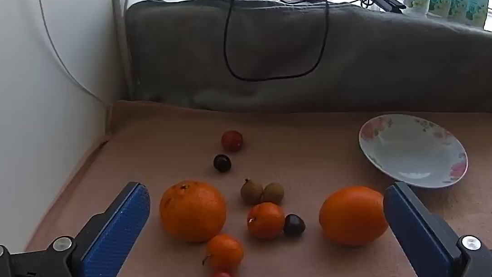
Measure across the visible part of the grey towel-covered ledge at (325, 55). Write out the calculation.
True span ≈ 17.8 cm
Opposite edges: (321, 112), (329, 5)
Span in pixels = √((329 − 321)² + (112 − 5)²) = 107 px
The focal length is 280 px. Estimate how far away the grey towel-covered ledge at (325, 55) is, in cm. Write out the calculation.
Distance from the camera = focal length × true span ÷ span in pixels = 280 × 17.8 ÷ 107 = 46.6 cm
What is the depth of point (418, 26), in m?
0.410
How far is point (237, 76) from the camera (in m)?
0.410
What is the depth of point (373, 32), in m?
0.411
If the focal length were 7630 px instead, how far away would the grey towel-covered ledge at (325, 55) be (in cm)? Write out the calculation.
Distance from the camera = focal length × true span ÷ span in pixels = 7630 × 17.8 ÷ 107 = 1269.3 cm
